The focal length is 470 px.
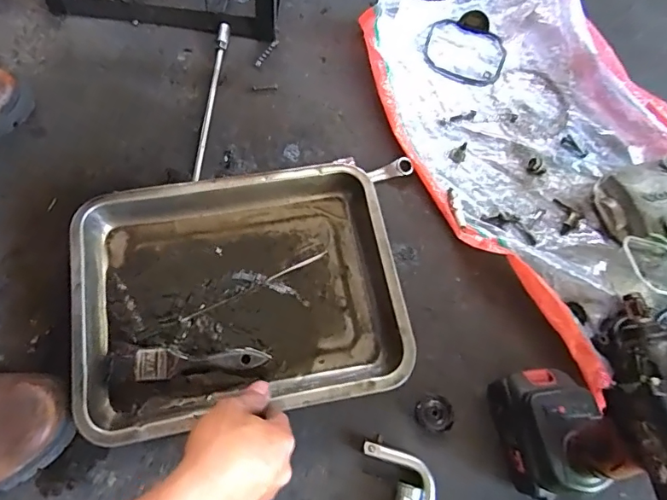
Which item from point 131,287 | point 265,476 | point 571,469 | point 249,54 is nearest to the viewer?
point 265,476

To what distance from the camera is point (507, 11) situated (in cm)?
77.8

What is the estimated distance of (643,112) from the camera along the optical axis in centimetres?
71.5

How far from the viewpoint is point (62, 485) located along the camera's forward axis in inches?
19.02

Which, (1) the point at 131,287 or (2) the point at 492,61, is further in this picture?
(2) the point at 492,61

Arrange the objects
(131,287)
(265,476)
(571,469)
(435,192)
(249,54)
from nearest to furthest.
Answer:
(265,476) < (571,469) < (131,287) < (435,192) < (249,54)

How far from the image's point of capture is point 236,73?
2.254 feet

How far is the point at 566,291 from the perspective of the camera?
62.4 cm

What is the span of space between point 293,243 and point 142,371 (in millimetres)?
225

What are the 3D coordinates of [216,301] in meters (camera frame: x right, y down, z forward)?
(-0.140, 0.059, 0.558)

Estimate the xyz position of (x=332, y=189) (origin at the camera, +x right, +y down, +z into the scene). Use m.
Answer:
(-0.003, -0.078, 0.598)

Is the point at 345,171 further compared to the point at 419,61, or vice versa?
the point at 419,61

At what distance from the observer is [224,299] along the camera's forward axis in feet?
1.838

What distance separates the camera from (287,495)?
1.673 feet

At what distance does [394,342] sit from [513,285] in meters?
0.175

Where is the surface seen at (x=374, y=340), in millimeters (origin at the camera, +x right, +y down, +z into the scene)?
(45, 101, 564)

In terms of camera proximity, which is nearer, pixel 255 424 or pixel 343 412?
pixel 255 424

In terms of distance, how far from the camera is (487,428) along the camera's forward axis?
55.8cm

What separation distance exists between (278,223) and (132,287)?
19.0 centimetres

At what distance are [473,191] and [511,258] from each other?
4.67 inches

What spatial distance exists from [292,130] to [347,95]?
0.364 ft

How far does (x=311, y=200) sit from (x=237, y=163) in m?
0.121

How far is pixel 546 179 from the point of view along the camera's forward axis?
68.4cm
